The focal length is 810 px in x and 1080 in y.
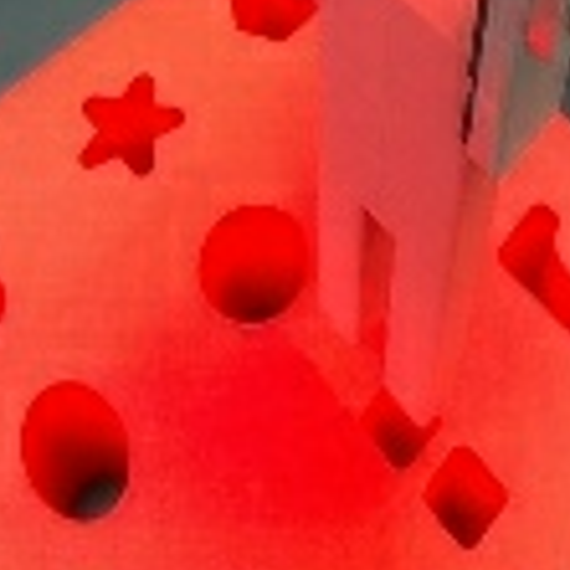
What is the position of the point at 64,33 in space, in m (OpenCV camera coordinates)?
(-0.104, -0.090, 0.384)

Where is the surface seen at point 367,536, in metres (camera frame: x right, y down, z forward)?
(0.023, 0.051, 0.223)

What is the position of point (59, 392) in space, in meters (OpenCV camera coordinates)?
(-0.067, 0.024, 0.251)

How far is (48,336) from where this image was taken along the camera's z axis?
0.256 m

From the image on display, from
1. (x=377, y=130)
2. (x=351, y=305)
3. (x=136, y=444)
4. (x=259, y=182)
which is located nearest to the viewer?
(x=377, y=130)

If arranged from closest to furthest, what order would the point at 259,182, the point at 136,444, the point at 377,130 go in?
1. the point at 377,130
2. the point at 136,444
3. the point at 259,182

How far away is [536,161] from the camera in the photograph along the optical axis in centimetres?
27.4

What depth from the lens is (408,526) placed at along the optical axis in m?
0.224

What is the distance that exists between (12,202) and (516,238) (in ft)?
0.559

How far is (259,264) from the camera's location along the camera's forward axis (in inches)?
11.36

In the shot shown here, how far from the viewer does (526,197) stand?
0.880ft

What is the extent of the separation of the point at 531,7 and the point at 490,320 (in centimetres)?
14.9

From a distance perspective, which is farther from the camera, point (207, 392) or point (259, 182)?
point (259, 182)

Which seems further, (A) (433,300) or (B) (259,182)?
(B) (259,182)

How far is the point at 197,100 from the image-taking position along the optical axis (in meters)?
0.295

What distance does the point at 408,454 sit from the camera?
25.1 centimetres

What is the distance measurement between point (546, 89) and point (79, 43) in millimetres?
224

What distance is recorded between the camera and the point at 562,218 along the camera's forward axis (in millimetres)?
264

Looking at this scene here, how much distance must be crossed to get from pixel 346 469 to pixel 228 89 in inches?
4.70

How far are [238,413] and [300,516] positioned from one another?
0.098ft

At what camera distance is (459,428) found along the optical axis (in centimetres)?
23.5

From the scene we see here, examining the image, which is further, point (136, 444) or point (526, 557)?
point (136, 444)

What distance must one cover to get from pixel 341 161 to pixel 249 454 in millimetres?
83
